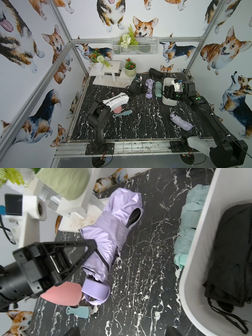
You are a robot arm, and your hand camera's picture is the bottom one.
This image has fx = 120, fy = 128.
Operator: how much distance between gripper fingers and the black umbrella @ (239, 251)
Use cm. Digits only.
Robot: 21.8
